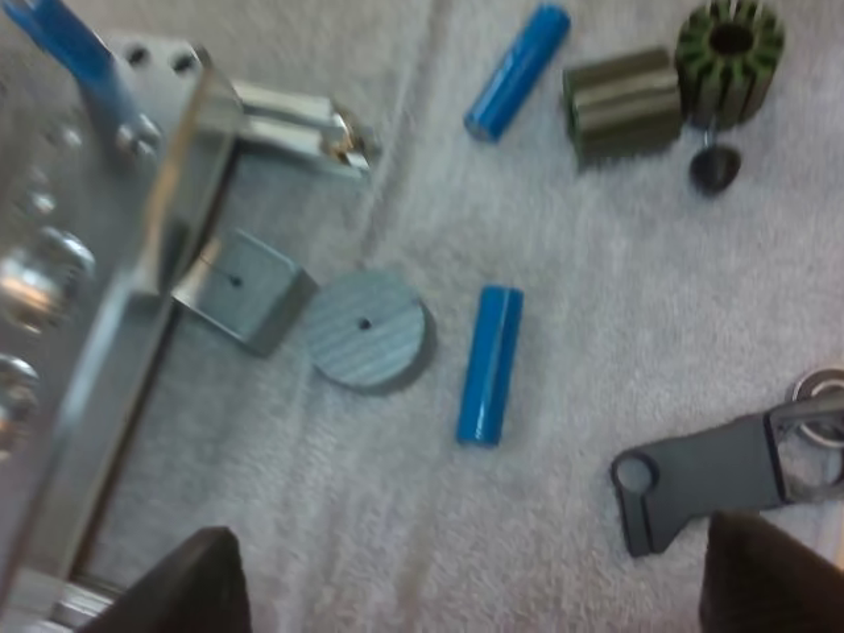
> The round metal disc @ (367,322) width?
2.0 inches
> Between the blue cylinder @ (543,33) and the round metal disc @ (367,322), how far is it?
6.0 inches
